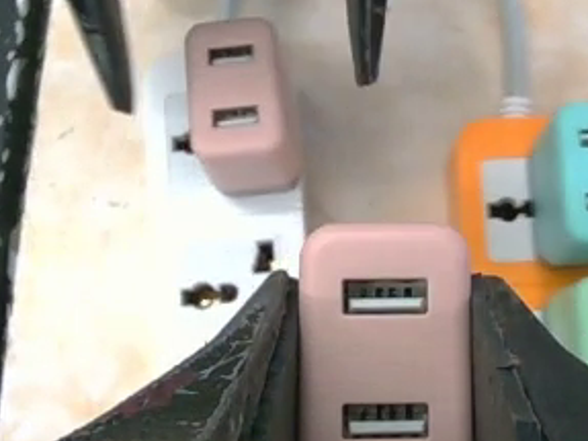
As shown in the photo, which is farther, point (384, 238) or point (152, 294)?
point (152, 294)

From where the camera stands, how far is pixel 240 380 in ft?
0.333

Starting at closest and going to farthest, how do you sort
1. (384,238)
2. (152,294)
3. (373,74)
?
(384,238) → (373,74) → (152,294)

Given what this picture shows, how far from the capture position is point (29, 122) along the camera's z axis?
1.077 ft

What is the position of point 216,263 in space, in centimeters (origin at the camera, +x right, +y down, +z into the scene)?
(-2.3, 1.3, 28.0)

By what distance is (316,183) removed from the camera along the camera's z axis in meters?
0.315

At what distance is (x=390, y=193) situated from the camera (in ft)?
1.025

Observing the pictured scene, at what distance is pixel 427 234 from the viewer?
130 mm

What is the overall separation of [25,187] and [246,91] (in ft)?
0.380

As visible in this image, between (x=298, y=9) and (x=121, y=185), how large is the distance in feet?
0.297

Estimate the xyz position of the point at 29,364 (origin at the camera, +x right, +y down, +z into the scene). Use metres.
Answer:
(-0.085, 0.047, 0.309)

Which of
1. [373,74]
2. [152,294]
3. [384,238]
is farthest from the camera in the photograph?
[152,294]

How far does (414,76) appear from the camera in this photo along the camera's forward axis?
1.054 feet

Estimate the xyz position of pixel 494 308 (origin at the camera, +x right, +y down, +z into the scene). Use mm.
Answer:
(29, 13, 125)

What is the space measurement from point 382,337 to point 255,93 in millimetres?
127

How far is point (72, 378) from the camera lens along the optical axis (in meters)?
0.307

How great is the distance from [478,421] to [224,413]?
4.8 cm

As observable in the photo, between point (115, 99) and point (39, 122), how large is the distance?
97 millimetres

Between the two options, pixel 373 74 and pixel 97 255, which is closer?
pixel 373 74

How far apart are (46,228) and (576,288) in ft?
0.601

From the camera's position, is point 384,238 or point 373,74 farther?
point 373,74

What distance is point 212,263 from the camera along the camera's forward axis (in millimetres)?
280

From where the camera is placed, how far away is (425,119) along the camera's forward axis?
31.7 centimetres
